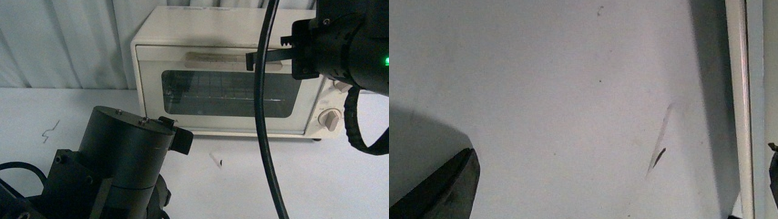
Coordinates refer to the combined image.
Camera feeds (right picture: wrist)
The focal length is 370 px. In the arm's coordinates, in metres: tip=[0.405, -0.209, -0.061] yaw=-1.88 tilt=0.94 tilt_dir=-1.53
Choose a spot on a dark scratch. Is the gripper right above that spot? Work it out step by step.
Dark scratch: pixel (660, 154)
Going straight down, the gripper lands at: (545, 130)
Offset right in the picture ≈ 0.084 m
Offset up in the picture ≈ -0.039 m
Picture right, in the arm's axes = (cos(yaw), sin(yaw)) = (cos(-1.88), sin(-1.88)) = (-0.304, -0.953)
Picture up, in the arm's axes = (-sin(yaw), cos(yaw)) = (0.953, -0.304)
Move = offset right * picture right + offset up * picture up = 0.084 * (-0.304, -0.953) + (-0.039) * (0.953, -0.304) = (-0.063, -0.068) m
New position = tip + move = (0.405, -0.209) + (-0.063, -0.068) = (0.342, -0.277) m
Distance to move = sqrt((-0.063)^2 + (-0.068)^2) = 0.093 m
Lined up (within 0.02 m)? 0.093 >= 0.02, so no
